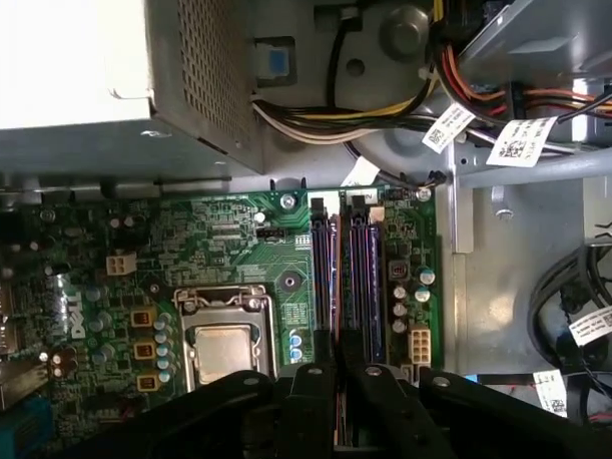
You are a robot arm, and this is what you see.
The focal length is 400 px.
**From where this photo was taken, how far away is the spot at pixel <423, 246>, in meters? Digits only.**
0.213

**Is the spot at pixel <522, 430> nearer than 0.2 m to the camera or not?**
yes

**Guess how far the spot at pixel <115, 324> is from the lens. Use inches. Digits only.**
8.7

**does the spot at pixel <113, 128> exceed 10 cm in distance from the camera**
no

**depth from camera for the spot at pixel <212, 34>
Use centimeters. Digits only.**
11.9

